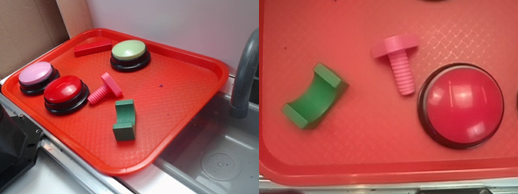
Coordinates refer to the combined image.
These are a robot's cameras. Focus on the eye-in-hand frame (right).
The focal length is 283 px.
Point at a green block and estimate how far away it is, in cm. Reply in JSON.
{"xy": [315, 97], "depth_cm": 28.1}
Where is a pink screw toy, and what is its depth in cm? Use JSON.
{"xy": [398, 60], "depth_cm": 28.0}
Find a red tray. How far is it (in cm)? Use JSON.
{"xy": [270, 155], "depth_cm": 28.9}
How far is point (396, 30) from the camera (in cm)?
30.8
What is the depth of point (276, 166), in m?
0.28
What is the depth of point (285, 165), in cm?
28.9
